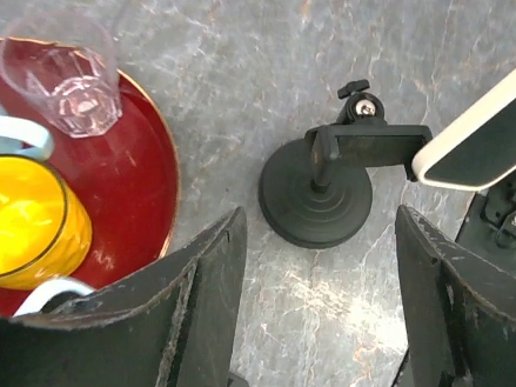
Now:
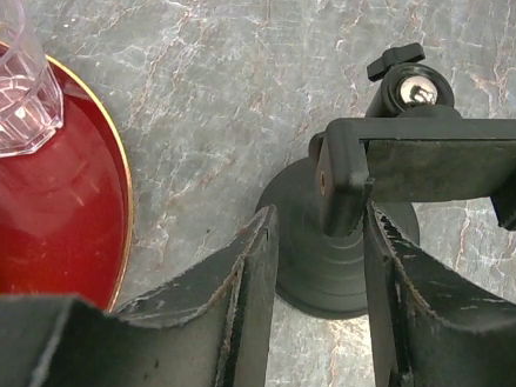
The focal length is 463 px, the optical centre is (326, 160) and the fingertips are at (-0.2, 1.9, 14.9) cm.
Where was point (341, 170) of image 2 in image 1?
[325, 152]
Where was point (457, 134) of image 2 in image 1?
[382, 133]
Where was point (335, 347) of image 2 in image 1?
[314, 267]
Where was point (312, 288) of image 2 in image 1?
[301, 228]
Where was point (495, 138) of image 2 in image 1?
[401, 135]
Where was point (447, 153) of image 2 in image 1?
[377, 142]
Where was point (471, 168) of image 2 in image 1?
[391, 149]
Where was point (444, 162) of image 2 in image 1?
[376, 146]
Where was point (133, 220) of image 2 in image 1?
[179, 182]
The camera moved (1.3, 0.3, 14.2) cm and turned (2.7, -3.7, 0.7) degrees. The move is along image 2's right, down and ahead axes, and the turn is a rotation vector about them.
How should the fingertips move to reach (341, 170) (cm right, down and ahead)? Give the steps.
Match in image 1: (325, 152)
Lens distortion: small
Without the rotation = (325, 152) rotated by (-2.7, 3.7, -0.7) degrees = (355, 174)
Shift in x = 355 − 341 = 14 px
Pixels from centre = 355 − 326 = 29 px
Depth = (focal length × move right − pixels from centre × move ahead) ÷ shift = (463 × 1.3 − 29 × 14.2) ÷ 14 = (601.9 − 411.8) ÷ 14 = 190.1 ÷ 14 = 13.6 cm
Right of the camera = (x − centre x) × depth ÷ focal length = (341 − 326) × 13.6 ÷ 463 = 0.4 cm
Down from the camera = (y − centre y) × depth ÷ focal length = (170 − 160) × 13.6 ÷ 463 = 0.3 cm
From the fingertips = (right, down, depth) − fingertips = (0.4, 0.3, 13.6) − (-0.2, 1.9, 14.9) = (0.6, -1.6, -1.3) cm
Between the fingers? no
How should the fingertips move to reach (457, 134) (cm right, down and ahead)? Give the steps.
Match in image 1: (382, 133)
Lens distortion: small
Without the rotation = (382, 133) rotated by (-2.7, 3.7, -0.7) degrees = (412, 154)
Shift in x = 412 − 457 = -45 px
Pixels from centre = 412 − 326 = 86 px
Depth = (focal length × move right − pixels from centre × move ahead) ÷ shift = (463 × 1.3 − 86 × 14.2) ÷ (-45) = (601.9 − 1221.2) ÷ (-45) = -619.3 ÷ (-45) = 13.8 cm
Right of the camera = (x − centre x) × depth ÷ focal length = (457 − 326) × 13.8 ÷ 463 = 3.9 cm
Down from the camera = (y − centre y) × depth ÷ focal length = (134 − 160) × 13.8 ÷ 463 = -0.8 cm
From the fingertips = (right, down, depth) − fingertips = (3.9, -0.8, 13.8) − (-0.2, 1.9, 14.9) = (4.1, -2.7, -1.1) cm
Between the fingers? no
